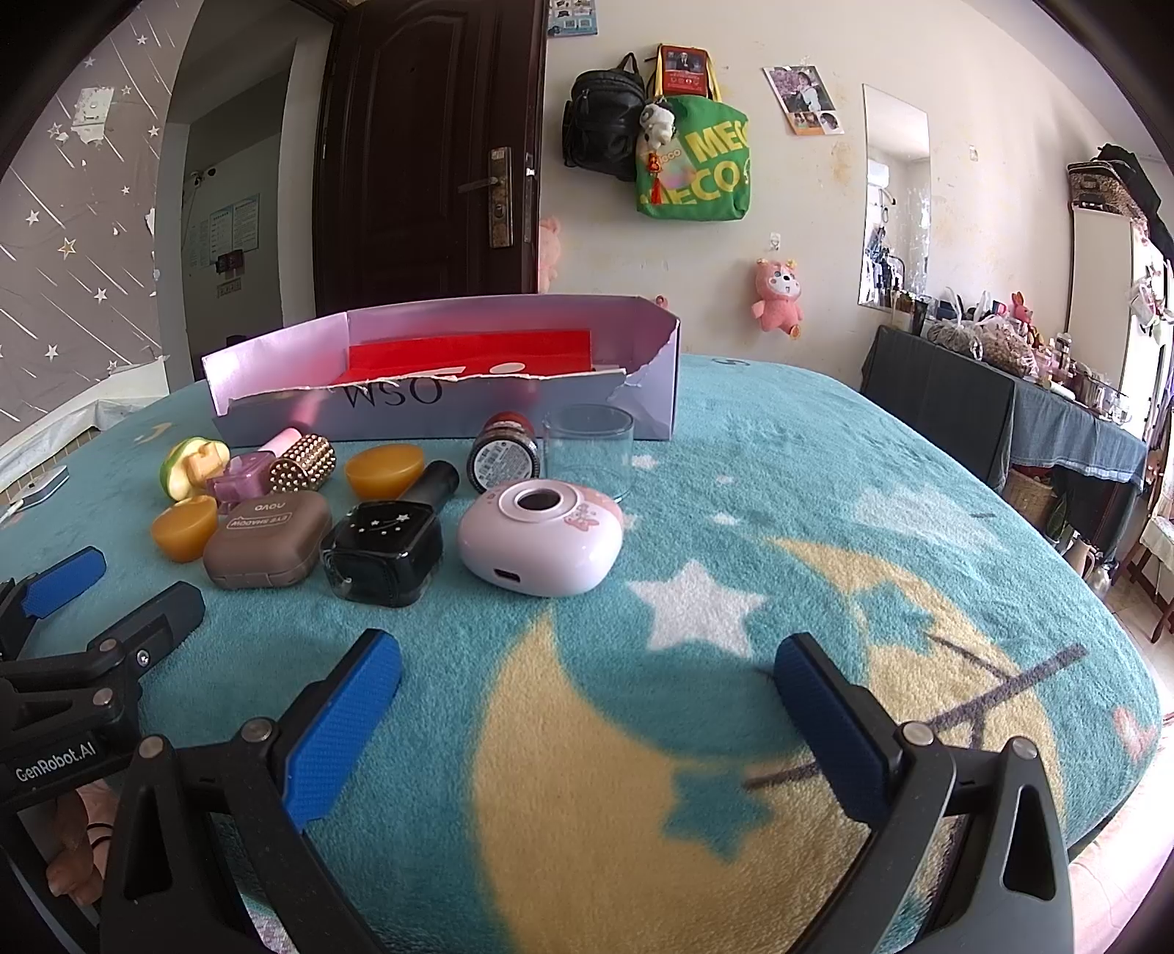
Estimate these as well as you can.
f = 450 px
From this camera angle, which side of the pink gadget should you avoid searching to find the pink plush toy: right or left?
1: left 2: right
1
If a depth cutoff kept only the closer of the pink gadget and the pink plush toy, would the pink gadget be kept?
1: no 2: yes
2
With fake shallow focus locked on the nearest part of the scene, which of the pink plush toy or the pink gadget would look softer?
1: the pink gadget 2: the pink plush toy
2
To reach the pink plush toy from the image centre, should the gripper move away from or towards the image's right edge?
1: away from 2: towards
2
